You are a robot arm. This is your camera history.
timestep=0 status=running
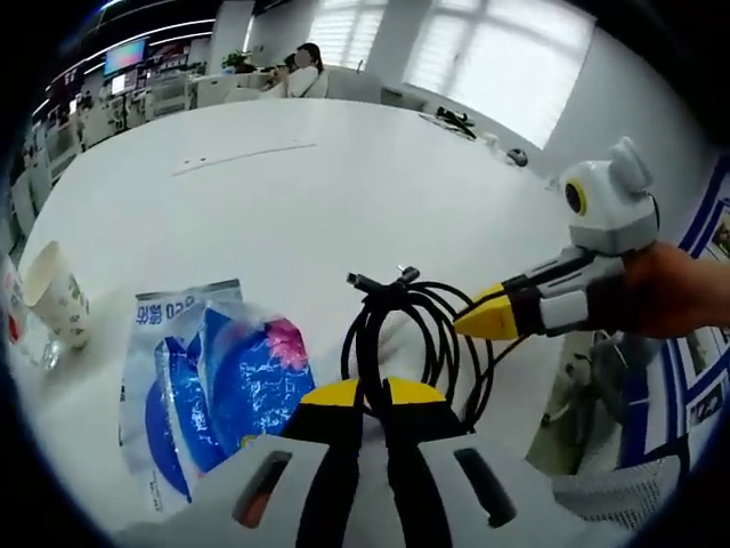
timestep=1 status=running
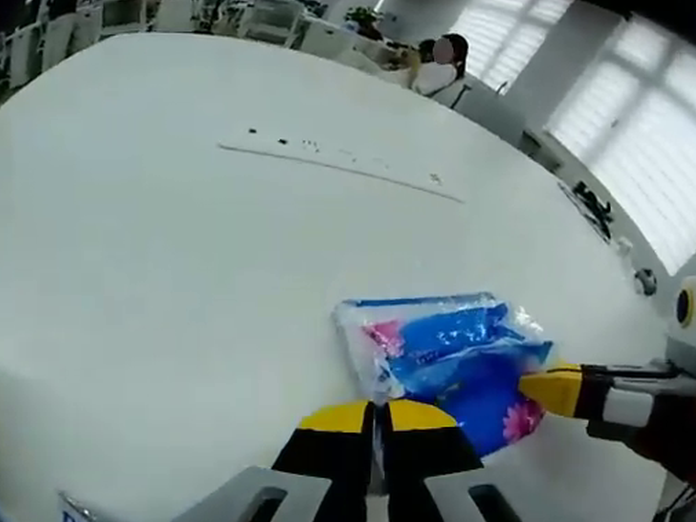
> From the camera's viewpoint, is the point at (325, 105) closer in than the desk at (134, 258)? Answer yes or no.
no
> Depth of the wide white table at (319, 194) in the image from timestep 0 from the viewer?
about 31.5 centimetres
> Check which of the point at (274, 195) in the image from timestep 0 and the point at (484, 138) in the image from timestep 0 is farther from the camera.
the point at (484, 138) in the image from timestep 0
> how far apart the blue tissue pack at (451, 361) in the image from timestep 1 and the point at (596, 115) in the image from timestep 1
about 281.0 centimetres
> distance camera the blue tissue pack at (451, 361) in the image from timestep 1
about 13.1 centimetres
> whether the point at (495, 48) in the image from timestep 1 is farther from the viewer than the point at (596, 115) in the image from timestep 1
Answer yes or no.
yes
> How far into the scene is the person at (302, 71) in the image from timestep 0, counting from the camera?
about 151.5 centimetres
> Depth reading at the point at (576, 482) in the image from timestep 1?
about 13.0 centimetres
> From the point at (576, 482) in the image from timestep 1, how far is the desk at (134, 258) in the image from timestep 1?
about 36.2 centimetres
